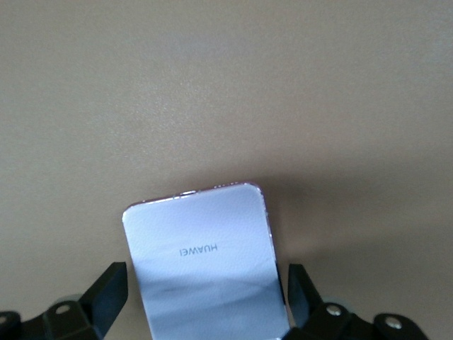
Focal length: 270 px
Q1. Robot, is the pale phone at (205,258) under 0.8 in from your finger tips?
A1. Nope

